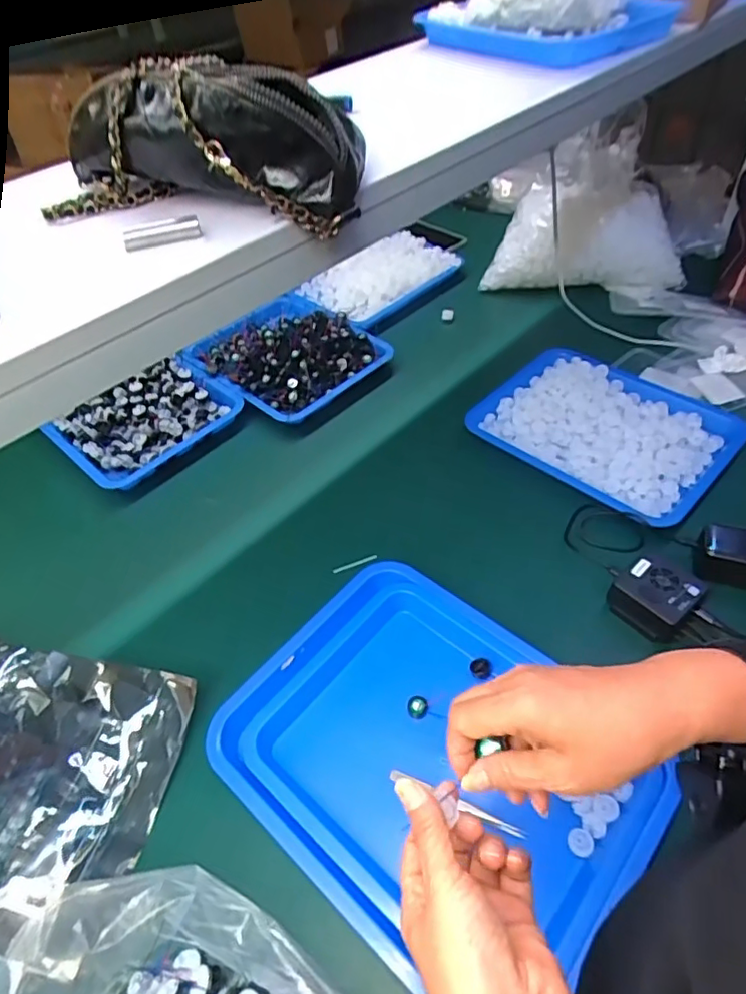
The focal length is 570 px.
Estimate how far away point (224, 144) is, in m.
0.374
